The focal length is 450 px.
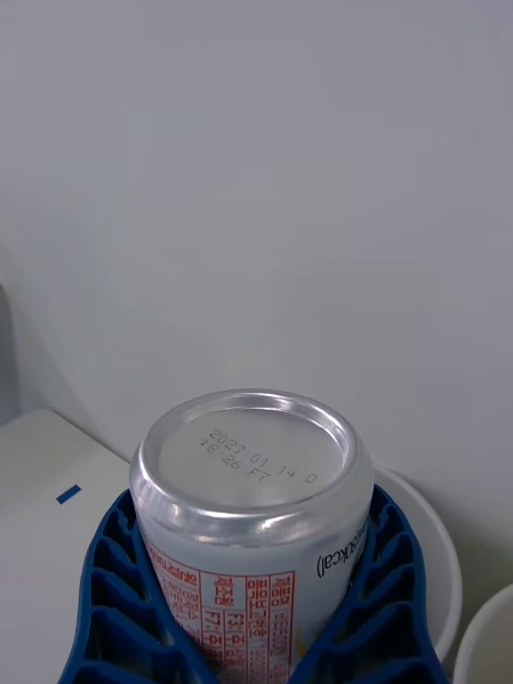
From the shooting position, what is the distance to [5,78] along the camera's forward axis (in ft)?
1.589

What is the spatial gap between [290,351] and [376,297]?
0.336 feet

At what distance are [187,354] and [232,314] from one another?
0.325ft

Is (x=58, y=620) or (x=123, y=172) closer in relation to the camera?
(x=123, y=172)

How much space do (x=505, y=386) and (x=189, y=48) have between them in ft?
1.060

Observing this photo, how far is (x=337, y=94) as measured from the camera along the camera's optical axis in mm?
275

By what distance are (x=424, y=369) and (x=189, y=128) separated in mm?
260

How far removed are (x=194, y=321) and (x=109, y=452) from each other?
416 mm

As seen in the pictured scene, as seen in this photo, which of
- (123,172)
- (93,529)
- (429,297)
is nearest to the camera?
(429,297)

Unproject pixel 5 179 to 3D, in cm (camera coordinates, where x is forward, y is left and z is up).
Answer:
(58.5, 33.5, 21.7)

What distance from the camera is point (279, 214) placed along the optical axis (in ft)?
1.112

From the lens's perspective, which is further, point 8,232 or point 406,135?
point 8,232

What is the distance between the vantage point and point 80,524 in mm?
639

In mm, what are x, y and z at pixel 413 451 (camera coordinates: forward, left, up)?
(359, -124, -87)

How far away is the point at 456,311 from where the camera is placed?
0.924ft

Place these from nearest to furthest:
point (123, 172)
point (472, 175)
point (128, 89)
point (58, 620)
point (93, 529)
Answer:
point (472, 175), point (128, 89), point (123, 172), point (58, 620), point (93, 529)

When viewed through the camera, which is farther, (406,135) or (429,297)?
(429,297)

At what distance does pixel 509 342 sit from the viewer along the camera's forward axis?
26.9 cm

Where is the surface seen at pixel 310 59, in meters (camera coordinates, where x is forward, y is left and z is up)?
(0.276, -0.033, 0.176)

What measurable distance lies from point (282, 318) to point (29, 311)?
0.524m

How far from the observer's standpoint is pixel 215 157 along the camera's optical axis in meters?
0.353

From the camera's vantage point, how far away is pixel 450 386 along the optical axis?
31.0cm

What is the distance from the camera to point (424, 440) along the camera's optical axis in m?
0.346
